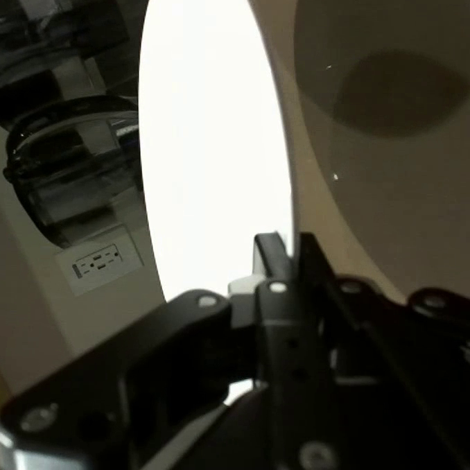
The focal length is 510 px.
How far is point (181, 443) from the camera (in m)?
0.11
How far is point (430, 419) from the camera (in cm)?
7.8
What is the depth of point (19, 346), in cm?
82.7
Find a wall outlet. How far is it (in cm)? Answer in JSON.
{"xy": [97, 260], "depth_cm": 82.7}
